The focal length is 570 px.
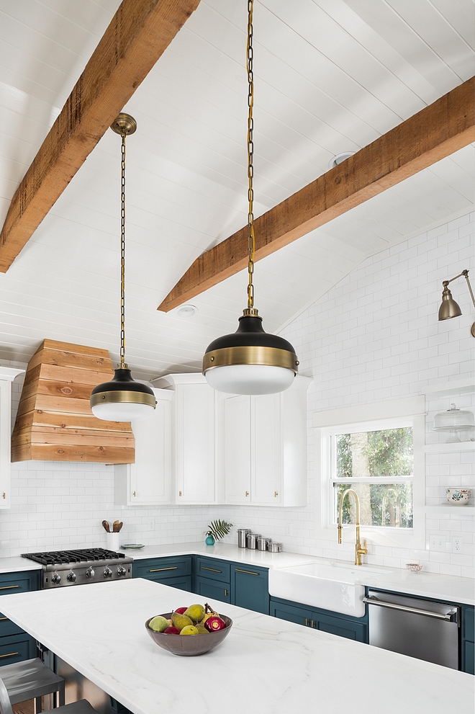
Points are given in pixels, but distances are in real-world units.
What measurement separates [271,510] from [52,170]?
3.74 meters

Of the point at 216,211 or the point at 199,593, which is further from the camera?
the point at 199,593

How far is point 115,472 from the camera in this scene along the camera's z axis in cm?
560

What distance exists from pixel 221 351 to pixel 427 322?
2962 mm

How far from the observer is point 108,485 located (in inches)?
219

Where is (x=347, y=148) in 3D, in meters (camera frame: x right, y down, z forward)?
(0.68, -1.28, 3.51)

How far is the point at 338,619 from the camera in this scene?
392 cm

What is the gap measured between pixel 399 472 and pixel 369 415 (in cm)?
50

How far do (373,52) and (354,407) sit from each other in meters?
2.79

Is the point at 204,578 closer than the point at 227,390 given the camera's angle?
No

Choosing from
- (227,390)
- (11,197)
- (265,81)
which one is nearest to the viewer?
(227,390)

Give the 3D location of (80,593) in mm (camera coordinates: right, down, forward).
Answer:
(-898, 1354, 3279)

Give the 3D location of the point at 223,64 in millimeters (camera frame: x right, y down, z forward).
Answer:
(-71, -1476, 2889)

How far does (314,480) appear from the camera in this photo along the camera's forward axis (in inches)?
200

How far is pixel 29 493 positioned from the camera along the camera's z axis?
507cm

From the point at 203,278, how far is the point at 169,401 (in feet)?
5.79

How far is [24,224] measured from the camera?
3467 mm

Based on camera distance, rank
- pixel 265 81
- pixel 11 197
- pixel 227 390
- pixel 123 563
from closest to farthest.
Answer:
pixel 227 390 < pixel 265 81 < pixel 11 197 < pixel 123 563

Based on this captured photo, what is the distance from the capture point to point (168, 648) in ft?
7.02

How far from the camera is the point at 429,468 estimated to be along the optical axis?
163 inches

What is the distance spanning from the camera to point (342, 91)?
10.00 ft

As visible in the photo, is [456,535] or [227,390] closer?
[227,390]

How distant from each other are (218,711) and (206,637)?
1.47 feet
